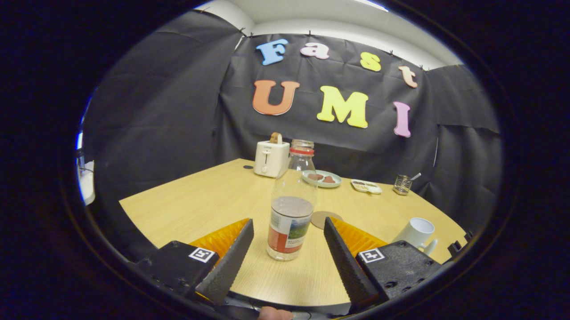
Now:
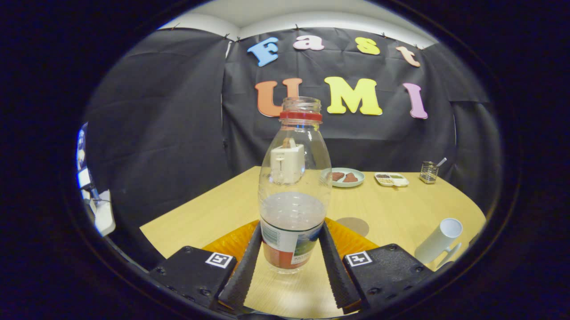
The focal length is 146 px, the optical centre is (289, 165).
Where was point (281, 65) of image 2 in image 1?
[283, 67]
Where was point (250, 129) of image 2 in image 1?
[240, 122]
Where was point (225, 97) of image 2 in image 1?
[224, 88]
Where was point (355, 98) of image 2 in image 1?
[345, 109]
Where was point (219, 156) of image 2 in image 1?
[205, 144]
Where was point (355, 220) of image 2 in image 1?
[330, 214]
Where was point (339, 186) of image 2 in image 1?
[318, 185]
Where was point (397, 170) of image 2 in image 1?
[372, 180]
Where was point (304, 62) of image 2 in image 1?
[306, 68]
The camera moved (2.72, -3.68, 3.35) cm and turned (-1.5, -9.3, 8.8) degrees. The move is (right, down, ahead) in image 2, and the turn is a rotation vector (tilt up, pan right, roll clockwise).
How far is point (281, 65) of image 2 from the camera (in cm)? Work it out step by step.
Same point in image 1: (283, 67)
Lens distortion: too large to triangulate
Depth by eye ≈ 81.6 cm
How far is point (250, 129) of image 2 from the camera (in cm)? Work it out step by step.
Same point in image 1: (240, 122)
Lens distortion: too large to triangulate
Depth by eye ≈ 91.1 cm
